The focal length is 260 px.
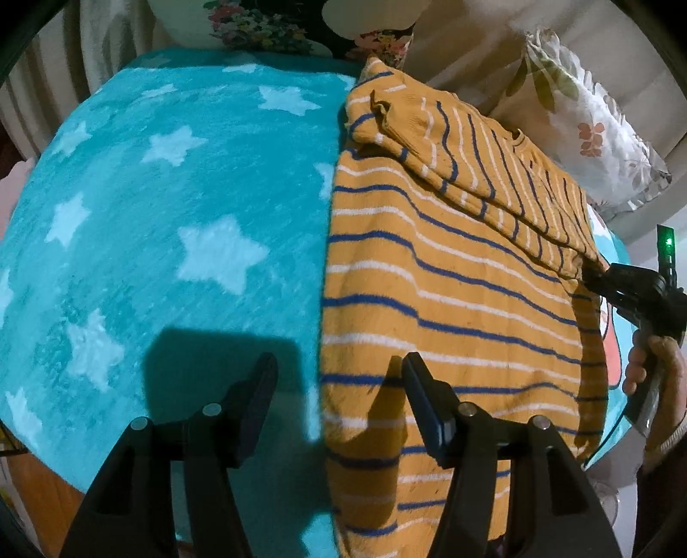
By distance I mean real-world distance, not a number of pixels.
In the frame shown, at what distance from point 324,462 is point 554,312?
9.72 inches

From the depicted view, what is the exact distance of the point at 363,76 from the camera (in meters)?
0.210

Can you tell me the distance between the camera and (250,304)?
0.141m

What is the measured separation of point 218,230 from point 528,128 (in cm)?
45.0

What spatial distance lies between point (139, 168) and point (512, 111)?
0.472 metres

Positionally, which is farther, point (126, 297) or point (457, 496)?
point (126, 297)

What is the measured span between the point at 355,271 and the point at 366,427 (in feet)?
0.264

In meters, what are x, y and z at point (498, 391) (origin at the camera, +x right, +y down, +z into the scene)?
(0.112, 0.074, 0.151)

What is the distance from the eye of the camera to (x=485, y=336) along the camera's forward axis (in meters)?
0.164

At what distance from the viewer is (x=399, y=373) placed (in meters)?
0.122

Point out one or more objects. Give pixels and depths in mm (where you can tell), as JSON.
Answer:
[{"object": "teal star-patterned blanket", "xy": [150, 192], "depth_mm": 142}, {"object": "floral pillow", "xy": [592, 128]}, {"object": "small yellow shirt", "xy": [451, 266], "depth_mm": 177}]

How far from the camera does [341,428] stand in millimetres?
110

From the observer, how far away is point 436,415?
0.073 meters

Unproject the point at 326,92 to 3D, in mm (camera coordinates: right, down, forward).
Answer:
(-15, -200, 217)

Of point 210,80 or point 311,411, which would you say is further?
point 210,80

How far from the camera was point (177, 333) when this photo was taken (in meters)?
0.125

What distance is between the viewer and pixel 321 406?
13.3 centimetres

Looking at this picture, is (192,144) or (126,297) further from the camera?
(192,144)
